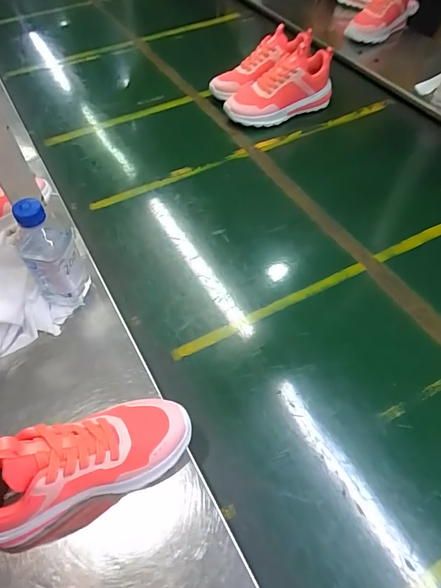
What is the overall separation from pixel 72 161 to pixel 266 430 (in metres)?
0.64

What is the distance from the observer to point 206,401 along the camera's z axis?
0.50 m

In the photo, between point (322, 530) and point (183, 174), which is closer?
point (322, 530)

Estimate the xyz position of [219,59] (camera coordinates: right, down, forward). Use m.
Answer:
(-0.004, -0.708, 1.204)

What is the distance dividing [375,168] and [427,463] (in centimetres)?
74.3

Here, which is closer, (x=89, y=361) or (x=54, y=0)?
(x=89, y=361)

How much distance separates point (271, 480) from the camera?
0.45m

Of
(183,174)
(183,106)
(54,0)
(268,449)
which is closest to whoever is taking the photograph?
(268,449)

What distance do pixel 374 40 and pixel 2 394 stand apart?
1.14 metres

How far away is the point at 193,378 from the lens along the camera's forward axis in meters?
0.52

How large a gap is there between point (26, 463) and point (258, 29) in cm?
125.8

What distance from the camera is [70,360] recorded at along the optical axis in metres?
0.52

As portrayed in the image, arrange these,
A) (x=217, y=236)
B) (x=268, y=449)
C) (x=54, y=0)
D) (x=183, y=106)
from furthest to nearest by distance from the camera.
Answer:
(x=54, y=0)
(x=183, y=106)
(x=217, y=236)
(x=268, y=449)

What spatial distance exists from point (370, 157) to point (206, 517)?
0.89 metres

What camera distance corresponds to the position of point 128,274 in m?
0.63

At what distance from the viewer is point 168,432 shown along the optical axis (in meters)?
0.41

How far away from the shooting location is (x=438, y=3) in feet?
3.96

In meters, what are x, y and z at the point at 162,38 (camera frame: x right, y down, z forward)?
(-0.159, -0.704, 1.100)

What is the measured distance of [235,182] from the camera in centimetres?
75.6

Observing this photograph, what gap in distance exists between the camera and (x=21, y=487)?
1.126 feet

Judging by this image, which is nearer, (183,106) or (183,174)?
(183,174)

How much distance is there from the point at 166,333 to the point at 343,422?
10.20 inches

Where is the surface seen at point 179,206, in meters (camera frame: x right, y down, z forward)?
(-0.074, -0.158, 0.718)
